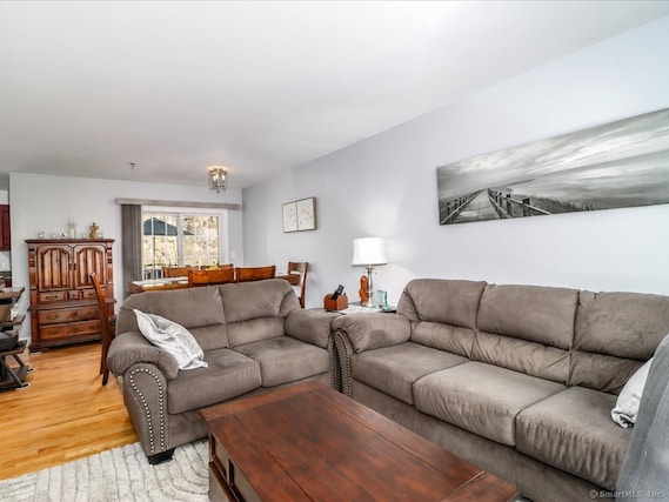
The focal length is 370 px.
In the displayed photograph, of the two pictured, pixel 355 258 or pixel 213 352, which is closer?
pixel 213 352

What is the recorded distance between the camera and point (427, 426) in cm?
219

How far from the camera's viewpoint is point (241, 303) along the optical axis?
323 centimetres

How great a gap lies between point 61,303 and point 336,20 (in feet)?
16.8

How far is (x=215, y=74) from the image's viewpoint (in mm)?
2499

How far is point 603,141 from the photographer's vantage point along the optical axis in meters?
2.33

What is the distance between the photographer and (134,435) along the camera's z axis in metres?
2.48

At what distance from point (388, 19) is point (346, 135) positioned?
2.02 metres

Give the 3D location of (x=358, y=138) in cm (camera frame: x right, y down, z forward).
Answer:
(25, -124, 409)

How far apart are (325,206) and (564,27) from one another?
307cm

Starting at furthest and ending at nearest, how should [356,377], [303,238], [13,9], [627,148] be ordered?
[303,238], [356,377], [627,148], [13,9]

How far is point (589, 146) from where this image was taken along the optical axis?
7.86 ft

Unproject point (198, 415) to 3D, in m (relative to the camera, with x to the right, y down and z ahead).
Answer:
(-0.86, 1.04, 2.30)

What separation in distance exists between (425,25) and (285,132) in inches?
78.8

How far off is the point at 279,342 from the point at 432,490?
2.07 metres

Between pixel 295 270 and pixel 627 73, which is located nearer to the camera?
pixel 627 73

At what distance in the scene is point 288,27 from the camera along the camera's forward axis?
201 centimetres

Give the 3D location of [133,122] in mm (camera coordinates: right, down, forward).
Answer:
(-1837, -1169, 3300)

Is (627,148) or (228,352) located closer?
(627,148)

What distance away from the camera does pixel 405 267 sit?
3.73 meters

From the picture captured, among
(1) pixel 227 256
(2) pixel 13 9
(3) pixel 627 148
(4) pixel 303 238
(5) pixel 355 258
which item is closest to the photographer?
(2) pixel 13 9

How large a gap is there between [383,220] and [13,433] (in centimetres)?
352

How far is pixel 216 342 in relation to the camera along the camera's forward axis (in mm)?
2987
